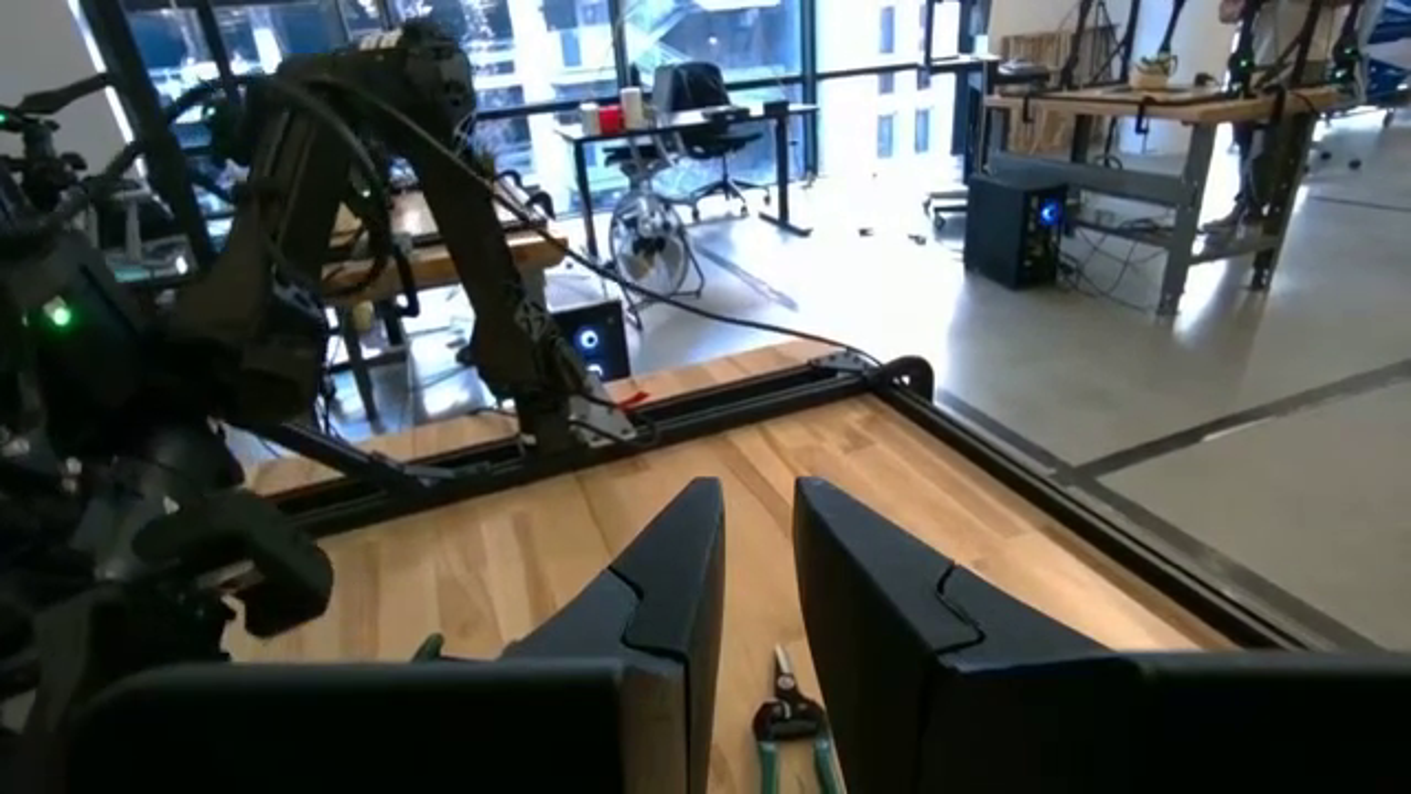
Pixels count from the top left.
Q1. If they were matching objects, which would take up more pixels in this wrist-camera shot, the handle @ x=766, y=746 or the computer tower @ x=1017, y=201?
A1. the handle

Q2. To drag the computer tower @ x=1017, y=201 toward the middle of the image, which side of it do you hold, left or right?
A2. left

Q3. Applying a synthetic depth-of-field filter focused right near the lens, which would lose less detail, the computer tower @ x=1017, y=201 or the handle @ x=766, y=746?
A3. the handle

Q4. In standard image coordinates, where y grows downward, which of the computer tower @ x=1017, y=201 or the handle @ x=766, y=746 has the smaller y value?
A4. the computer tower

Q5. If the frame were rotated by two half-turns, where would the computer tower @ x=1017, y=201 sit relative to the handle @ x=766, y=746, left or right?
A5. right

